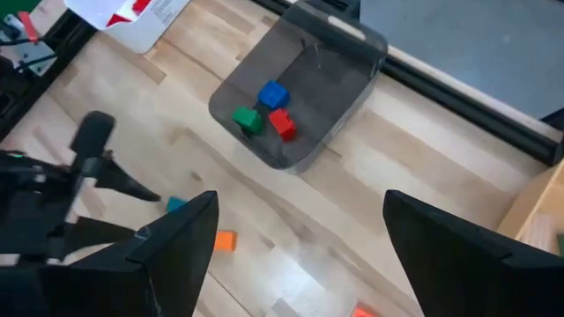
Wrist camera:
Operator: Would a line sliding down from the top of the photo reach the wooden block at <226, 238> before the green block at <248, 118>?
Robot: no
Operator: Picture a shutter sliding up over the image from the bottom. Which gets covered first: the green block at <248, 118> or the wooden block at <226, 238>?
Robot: the wooden block
